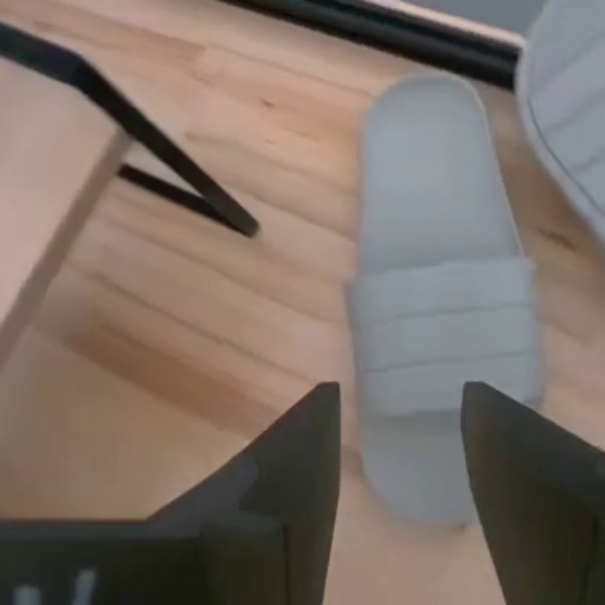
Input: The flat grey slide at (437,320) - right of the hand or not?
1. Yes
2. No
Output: 1.
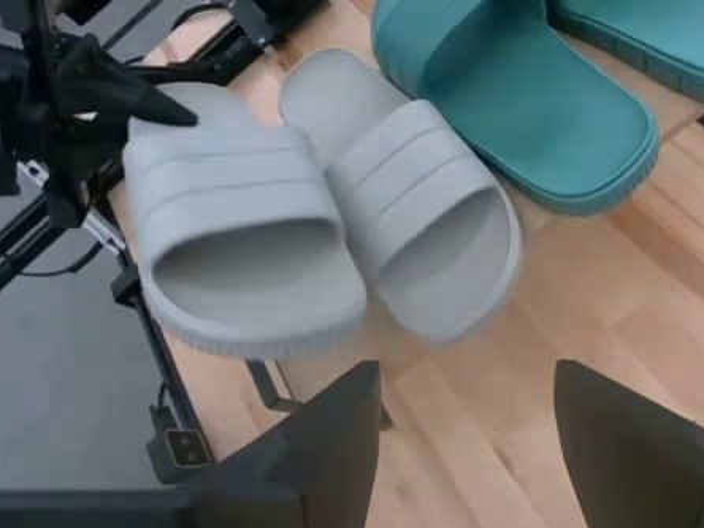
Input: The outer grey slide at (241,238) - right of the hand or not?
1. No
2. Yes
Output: 1.
